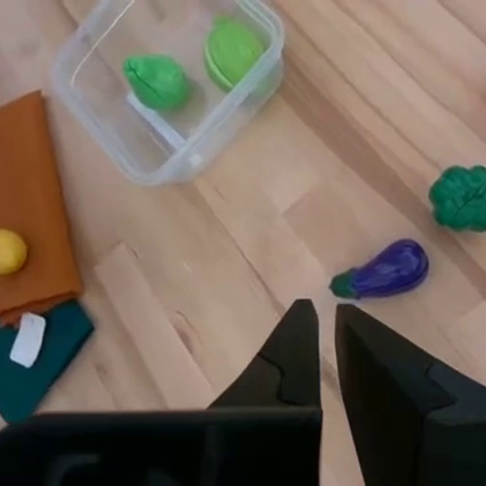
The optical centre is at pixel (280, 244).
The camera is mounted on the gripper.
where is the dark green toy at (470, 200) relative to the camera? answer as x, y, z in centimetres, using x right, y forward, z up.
[12.3, 27.9, 3.0]
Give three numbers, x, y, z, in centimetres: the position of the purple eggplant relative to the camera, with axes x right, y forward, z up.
[8.2, 31.2, -1.9]
